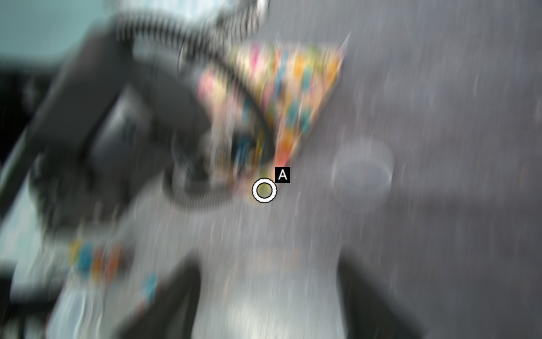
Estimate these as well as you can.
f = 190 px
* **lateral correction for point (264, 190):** left: 5 millimeters
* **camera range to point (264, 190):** 252 millimeters
